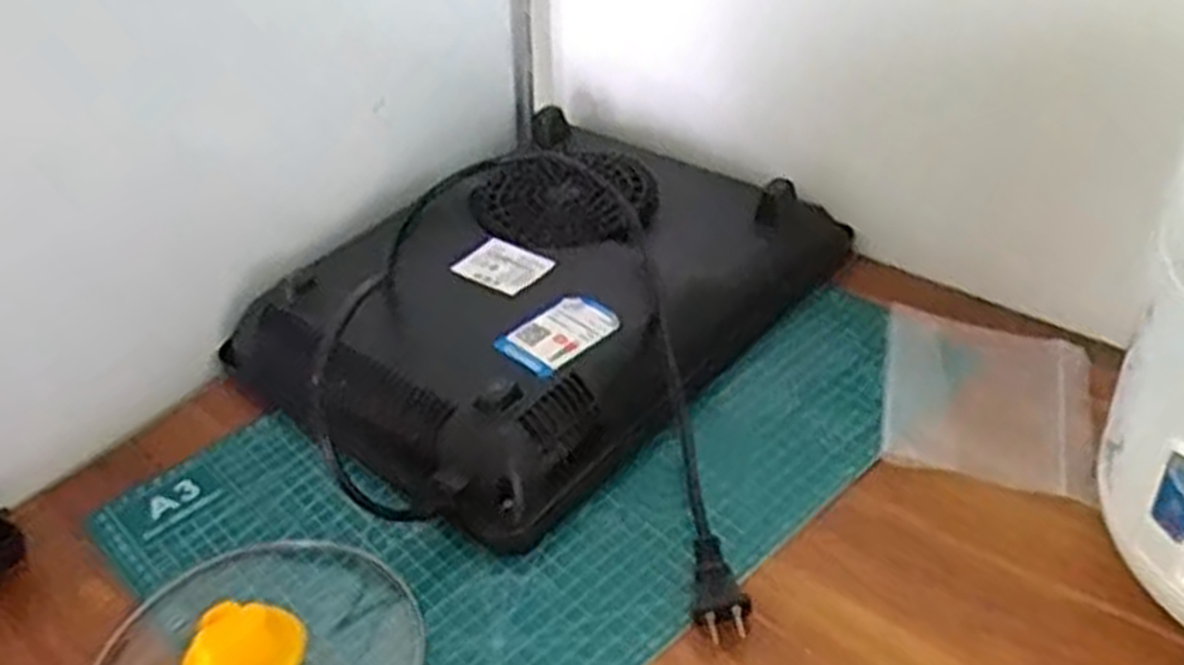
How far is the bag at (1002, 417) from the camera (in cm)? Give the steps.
Edge pixels: (884, 385), (1098, 432)
Real size: about 12.6 cm
Apparent size = sqrt((1098 - 884)^2 + (432 - 385)^2) = 219 px
Focal length: about 1080 px
Distance from the camera = focal length * real size / apparent size = 1080 * 12.6 / 219 = 62.1 cm
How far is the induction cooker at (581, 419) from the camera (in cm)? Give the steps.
Edge pixels: (407, 512), (774, 182)
Real size: about 31.9 cm
Apparent size = sqrt((774 - 407)^2 + (512 - 182)^2) = 494 px
Distance from the camera = focal length * real size / apparent size = 1080 * 31.9 / 494 = 69.7 cm
